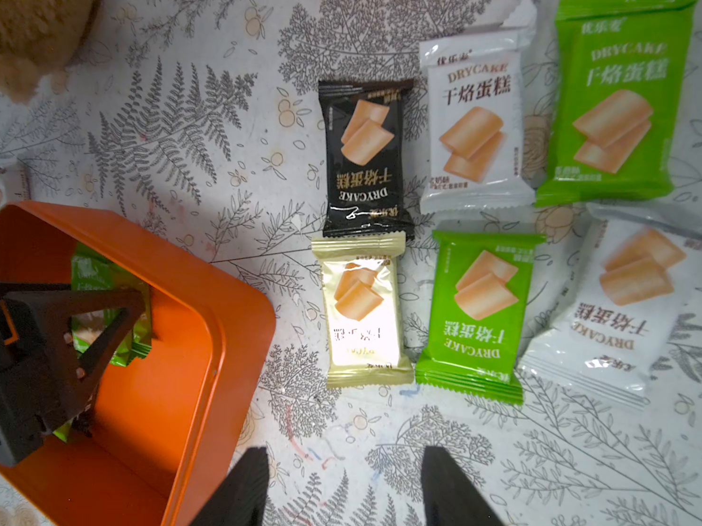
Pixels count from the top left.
Do you know how far the fingertips are from the orange storage box @ <124, 487> in centimetres?
=> 25.7
how far to strafe and how far to raise or lower to aim at the green packet @ <624, 42>
Answer in centimetres. Use signs: + is left and up.
=> [-11.9, 11.3]
Tell me how far the end effector's fingertips are from the glossy cream packet @ <369, 359>. Answer in centimetres.
=> 9.0
For the tool to point directly at the black packet @ <366, 209>, does it move up or down in the camera picture?
=> up
Left of the end effector or right of it, where's the black packet @ <366, 209>?
=> right
Distance from the jaw tips to the black packet @ <366, 209> along the approach axis in centimetres?
=> 11.1
